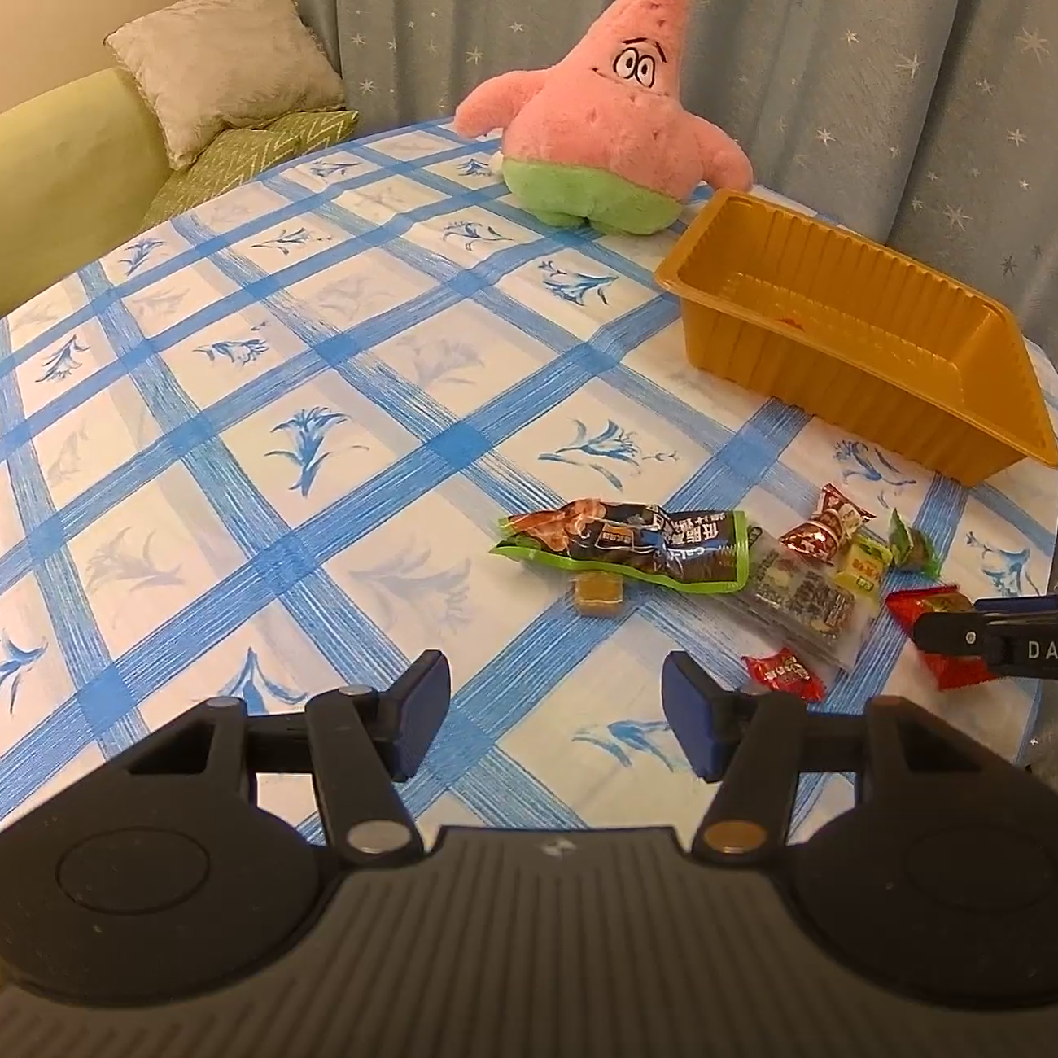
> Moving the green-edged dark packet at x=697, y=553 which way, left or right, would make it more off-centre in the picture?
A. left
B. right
B
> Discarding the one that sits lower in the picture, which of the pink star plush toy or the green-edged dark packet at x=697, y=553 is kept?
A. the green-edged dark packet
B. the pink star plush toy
B
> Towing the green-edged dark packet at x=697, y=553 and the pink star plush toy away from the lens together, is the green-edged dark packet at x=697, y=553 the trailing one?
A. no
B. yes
B
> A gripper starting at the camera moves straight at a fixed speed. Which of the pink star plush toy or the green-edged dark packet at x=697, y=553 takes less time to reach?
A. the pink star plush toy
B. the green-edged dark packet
B
